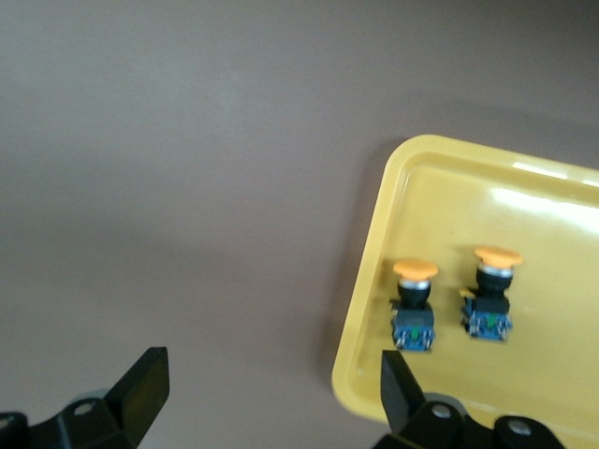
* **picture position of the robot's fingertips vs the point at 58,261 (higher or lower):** Lower.
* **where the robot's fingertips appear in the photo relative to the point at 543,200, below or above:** Below.
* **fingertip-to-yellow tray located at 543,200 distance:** 0.295 metres.
